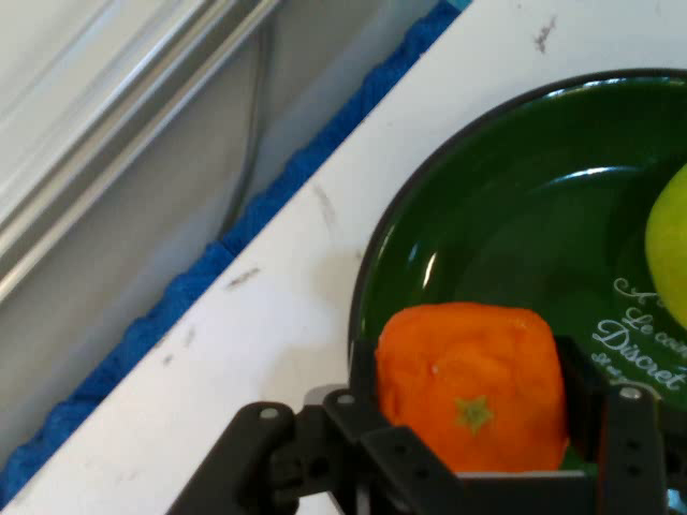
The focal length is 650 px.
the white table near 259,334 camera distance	31.4 cm.
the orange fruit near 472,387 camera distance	15.4 cm.
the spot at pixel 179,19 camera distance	37.9 cm.
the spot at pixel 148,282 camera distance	66.7 cm.
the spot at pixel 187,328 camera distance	32.2 cm.
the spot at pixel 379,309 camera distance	27.9 cm.
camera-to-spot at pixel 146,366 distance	32.4 cm.
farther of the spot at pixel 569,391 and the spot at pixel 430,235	The spot at pixel 430,235.
